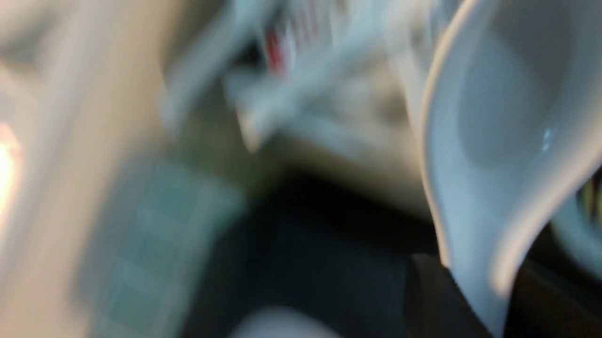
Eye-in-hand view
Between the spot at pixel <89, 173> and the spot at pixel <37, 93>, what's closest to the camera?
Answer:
The spot at pixel <37, 93>.
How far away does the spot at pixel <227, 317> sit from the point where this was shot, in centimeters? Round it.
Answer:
Approximately 28 centimetres.
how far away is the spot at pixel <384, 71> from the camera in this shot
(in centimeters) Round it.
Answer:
Approximately 25 centimetres.
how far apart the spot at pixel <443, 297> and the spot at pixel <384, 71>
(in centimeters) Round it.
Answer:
Approximately 19 centimetres.
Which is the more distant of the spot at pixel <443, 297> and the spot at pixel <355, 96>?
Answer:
The spot at pixel <355, 96>.
